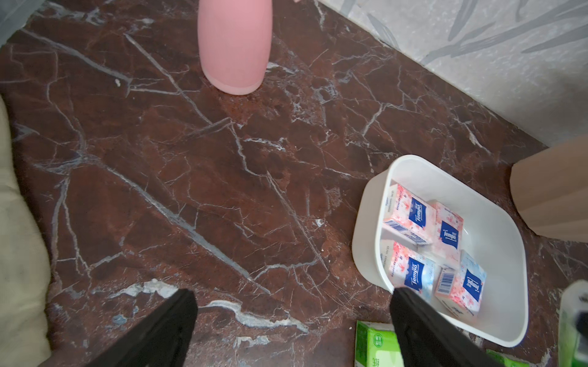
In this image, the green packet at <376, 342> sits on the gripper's right.
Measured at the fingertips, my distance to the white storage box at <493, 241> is 38.3 centimeters.
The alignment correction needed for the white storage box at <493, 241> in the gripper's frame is 31.0 centimeters right and 13.2 centimeters down.
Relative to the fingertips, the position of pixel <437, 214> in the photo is higher.
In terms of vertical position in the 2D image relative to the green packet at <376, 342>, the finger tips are further up.
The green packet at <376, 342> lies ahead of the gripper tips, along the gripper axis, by 6.6 centimeters.
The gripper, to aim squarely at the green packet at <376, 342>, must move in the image down.
